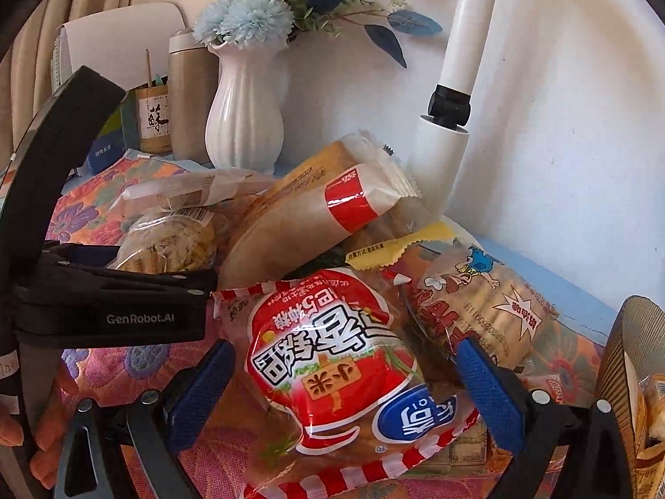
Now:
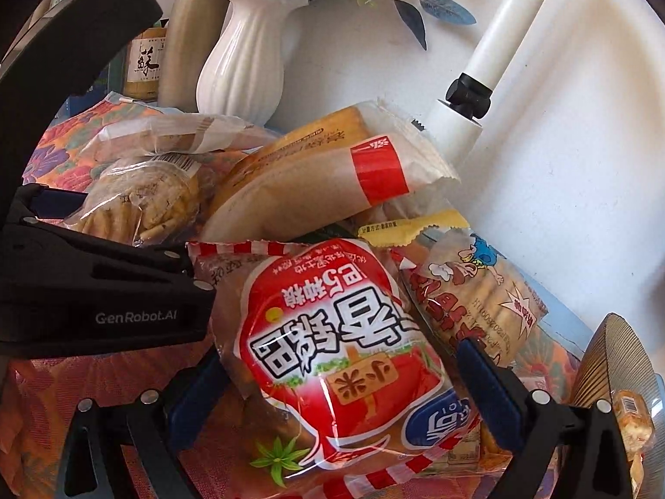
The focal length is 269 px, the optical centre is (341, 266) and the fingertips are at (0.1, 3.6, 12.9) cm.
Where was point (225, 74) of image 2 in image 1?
[227, 123]
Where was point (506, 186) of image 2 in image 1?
[512, 184]
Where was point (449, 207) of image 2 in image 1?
[439, 219]
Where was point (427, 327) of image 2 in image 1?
[423, 334]
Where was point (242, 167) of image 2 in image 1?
[251, 210]
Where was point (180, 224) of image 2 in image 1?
[201, 266]
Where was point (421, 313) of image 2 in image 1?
[417, 322]
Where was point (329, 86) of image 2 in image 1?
[328, 119]
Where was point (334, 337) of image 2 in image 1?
[310, 348]
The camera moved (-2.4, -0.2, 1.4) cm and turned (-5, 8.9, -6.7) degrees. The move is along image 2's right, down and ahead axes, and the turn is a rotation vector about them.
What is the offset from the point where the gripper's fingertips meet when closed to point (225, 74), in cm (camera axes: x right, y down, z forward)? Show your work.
Match in image 1: (227, 123)
Lens distortion: too large to triangulate
Depth by eye ~ 18.0 cm
Right of the camera ~ -10.6 cm
Down from the camera ~ -17.5 cm
From the fingertips = (right, down, depth) - fingertips = (-10.6, -17.5, 18.0) - (0.1, 3.6, 12.9) = (-10.7, -21.1, 5.1) cm
Is that point where the fingertips would close? no
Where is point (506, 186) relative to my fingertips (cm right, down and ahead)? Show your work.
Match in image 1: (512, 184)
Lens distortion: significant, but it mostly cancels in the depth
Without the rotation = (512, 184) rotated by (5, -8.9, 6.7) degrees = (471, 183)
Disparity in x = 471 - 506 = -35 px
Pixels from centre = 471 - 341 = 130 px
Depth = (focal length * move right - pixels from centre * move ahead) / disparity = (269 * (-2.4) - 130 * 1.4) / (-35) = (-645.6 - 182) / (-35) = -827.6 / (-35) = 23.6 cm
Right of the camera ~ 17.4 cm
Down from the camera ~ -8.5 cm
From the fingertips = (right, down, depth) - fingertips = (17.4, -8.5, 23.6) - (0.1, 3.6, 12.9) = (17.3, -12.1, 10.7) cm
Is that point where the fingertips would close? no
